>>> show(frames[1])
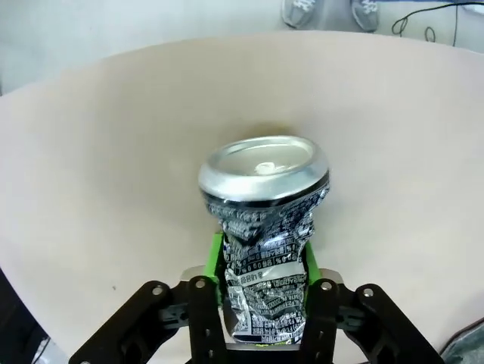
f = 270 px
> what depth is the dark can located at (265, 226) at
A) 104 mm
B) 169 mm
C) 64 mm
A
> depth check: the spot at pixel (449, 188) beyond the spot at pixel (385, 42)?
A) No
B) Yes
B
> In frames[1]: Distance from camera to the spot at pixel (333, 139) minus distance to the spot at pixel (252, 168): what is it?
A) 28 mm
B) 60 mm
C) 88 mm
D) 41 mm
A
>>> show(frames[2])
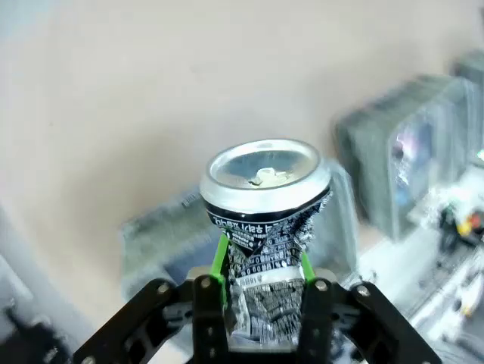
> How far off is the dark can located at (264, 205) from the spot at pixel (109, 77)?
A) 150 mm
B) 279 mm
B
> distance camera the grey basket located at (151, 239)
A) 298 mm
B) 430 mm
A
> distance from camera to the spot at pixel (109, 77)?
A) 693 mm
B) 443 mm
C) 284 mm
C
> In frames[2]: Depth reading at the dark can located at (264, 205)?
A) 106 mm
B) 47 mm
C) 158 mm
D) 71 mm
A
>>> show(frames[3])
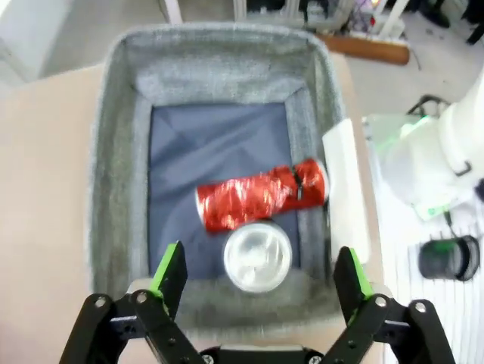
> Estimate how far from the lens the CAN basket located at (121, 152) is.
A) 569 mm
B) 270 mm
B
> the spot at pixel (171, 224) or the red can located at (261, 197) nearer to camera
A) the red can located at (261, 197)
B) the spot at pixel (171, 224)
A
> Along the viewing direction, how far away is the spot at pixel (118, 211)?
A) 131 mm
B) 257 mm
B
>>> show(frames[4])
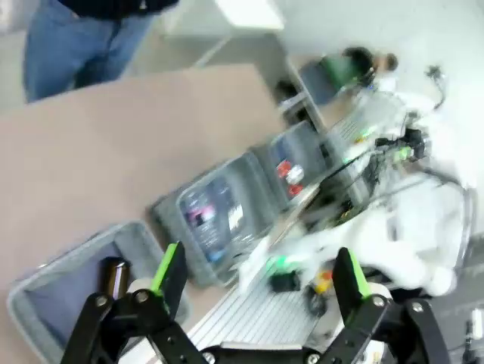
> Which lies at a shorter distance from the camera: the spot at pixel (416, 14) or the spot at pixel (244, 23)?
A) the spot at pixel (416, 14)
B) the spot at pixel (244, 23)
B
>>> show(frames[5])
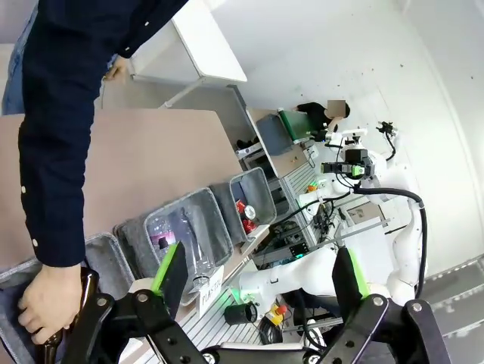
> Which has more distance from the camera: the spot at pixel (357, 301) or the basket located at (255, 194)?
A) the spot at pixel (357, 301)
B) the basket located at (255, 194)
B
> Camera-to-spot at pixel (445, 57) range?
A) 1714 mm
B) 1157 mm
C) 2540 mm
C
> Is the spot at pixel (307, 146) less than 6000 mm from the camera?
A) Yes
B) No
A
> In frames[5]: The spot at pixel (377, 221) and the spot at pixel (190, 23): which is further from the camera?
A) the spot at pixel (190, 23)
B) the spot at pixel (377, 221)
B
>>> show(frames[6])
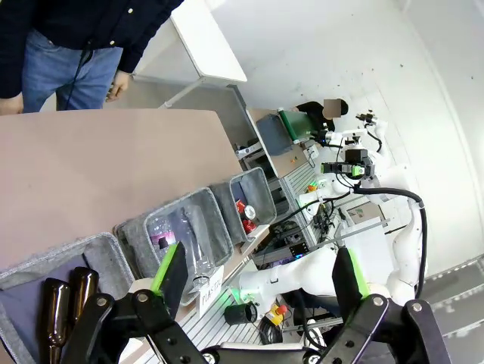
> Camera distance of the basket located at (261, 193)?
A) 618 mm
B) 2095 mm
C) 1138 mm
C
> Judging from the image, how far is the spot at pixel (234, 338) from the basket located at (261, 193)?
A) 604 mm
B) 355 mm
A
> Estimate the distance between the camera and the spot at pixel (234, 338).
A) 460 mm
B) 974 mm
B
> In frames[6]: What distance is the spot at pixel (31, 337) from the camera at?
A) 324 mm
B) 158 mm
A
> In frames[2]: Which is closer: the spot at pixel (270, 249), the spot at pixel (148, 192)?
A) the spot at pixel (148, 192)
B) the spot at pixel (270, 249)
B
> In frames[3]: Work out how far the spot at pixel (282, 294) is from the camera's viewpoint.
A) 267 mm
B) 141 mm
A
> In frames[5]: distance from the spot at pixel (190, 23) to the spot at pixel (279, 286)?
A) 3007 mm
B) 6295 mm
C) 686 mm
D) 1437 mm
D
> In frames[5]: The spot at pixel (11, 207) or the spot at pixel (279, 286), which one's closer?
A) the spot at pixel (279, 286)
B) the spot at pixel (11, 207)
B
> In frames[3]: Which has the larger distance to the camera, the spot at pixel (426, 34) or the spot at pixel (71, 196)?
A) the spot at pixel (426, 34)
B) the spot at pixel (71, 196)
A
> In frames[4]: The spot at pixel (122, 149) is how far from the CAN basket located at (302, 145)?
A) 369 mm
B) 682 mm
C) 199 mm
B
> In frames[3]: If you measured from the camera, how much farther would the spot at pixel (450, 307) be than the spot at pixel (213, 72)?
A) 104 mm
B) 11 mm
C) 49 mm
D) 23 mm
A
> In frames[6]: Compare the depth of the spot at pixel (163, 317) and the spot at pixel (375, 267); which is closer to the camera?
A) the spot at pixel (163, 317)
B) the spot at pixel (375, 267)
A
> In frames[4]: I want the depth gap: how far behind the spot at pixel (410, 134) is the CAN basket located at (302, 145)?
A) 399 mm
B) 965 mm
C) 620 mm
A
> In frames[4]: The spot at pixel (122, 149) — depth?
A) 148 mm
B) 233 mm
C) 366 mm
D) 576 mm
D
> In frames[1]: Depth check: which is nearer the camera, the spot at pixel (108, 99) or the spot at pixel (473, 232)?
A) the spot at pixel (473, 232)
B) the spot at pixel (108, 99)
B
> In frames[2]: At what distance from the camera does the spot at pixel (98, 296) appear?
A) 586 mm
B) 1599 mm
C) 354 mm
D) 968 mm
C
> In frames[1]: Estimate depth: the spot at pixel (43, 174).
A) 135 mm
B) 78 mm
A
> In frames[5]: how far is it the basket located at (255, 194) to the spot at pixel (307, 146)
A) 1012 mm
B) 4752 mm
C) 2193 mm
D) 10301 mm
C
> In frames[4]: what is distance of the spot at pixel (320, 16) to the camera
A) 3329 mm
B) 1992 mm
A
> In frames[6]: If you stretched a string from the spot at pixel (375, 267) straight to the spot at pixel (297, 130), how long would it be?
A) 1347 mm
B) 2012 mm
A
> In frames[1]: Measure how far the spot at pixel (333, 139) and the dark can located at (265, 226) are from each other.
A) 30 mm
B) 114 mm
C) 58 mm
C
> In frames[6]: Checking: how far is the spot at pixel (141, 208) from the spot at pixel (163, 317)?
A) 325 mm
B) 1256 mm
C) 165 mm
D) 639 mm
D
